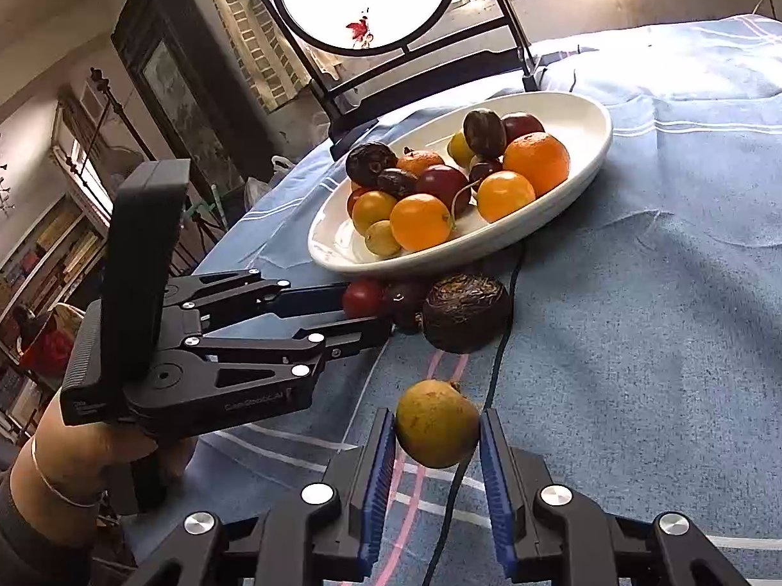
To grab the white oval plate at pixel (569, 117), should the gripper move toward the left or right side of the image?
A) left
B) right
B) right

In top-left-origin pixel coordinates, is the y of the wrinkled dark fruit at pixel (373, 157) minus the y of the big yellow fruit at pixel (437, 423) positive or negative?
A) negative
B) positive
A) negative

